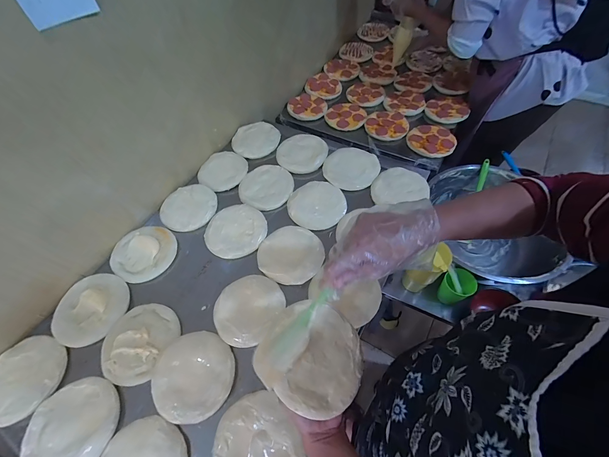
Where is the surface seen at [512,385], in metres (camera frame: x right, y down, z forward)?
(0.159, 0.120, 0.210)

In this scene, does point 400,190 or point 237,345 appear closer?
point 237,345

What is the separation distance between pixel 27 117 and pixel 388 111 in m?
0.964

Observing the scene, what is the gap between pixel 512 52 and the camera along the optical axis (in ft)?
2.504

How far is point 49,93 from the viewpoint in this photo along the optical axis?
470mm

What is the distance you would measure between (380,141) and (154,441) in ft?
3.109

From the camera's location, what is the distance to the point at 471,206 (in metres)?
0.347

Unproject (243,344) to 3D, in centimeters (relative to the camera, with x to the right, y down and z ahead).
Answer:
(-11.9, 22.5, 53.6)

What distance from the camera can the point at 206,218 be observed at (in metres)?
0.719

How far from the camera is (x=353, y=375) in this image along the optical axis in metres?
0.385

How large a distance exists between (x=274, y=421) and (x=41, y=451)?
38.3cm

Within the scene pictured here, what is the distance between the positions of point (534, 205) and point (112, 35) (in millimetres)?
740

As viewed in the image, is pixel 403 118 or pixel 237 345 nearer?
pixel 237 345

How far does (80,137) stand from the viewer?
0.530 m

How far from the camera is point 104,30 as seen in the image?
49.9cm

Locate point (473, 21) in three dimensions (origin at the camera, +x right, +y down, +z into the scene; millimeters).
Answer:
(442, -543, 717)

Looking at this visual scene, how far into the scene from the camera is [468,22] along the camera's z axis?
2.359 feet

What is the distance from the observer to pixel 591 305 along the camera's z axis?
8.25 inches

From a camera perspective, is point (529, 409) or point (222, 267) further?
point (222, 267)

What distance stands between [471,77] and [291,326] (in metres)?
1.201

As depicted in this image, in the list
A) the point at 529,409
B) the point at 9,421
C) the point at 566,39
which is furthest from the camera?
the point at 566,39

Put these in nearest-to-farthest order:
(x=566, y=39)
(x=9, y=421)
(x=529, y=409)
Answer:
(x=529, y=409)
(x=9, y=421)
(x=566, y=39)

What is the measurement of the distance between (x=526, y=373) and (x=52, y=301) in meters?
0.837
